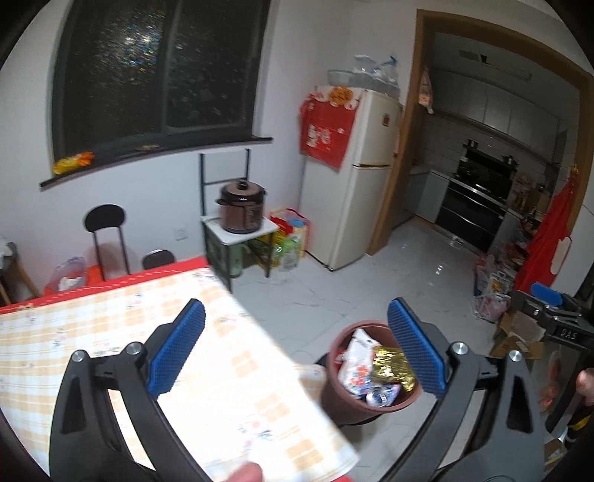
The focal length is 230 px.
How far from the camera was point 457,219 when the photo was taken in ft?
8.215

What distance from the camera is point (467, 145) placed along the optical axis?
236.6cm

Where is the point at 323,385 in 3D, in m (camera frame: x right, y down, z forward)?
(0.060, 0.336, 0.438)

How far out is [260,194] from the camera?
1271mm

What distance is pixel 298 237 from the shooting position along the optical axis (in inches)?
66.04

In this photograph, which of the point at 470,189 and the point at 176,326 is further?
the point at 470,189

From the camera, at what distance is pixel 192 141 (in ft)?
4.029

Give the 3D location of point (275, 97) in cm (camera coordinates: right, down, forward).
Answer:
(-15.4, -98.1, 137.6)

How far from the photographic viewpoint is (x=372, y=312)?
1474 millimetres

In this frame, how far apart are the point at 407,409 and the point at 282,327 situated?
89.8cm

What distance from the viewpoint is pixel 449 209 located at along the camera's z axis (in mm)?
2552

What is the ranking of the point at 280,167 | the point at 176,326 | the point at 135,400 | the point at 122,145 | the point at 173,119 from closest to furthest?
1. the point at 135,400
2. the point at 176,326
3. the point at 122,145
4. the point at 173,119
5. the point at 280,167

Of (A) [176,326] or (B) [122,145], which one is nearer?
(A) [176,326]

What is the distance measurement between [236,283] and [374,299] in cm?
101.3

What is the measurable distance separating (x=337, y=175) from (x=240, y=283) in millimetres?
1005

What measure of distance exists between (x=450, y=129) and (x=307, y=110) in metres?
2.467

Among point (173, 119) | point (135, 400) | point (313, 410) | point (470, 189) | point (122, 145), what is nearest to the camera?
point (135, 400)

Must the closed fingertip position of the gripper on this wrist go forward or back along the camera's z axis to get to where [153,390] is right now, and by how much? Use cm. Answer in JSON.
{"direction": "back", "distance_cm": 7.8}

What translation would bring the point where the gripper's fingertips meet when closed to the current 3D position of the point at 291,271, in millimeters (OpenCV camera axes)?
(-47, 225, 1625)

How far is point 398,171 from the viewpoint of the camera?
64.18 inches

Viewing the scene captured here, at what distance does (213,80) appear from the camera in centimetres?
116.5

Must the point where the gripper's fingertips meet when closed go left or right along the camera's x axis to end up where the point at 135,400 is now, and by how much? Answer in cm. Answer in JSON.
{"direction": "left", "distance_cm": 4.8}

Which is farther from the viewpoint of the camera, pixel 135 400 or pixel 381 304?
pixel 381 304

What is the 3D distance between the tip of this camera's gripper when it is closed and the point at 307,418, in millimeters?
301

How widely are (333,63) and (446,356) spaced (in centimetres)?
207.4

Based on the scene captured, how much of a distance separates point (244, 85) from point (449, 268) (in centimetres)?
256.2

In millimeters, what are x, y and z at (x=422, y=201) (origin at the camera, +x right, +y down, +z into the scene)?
(1734, -507, 2809)
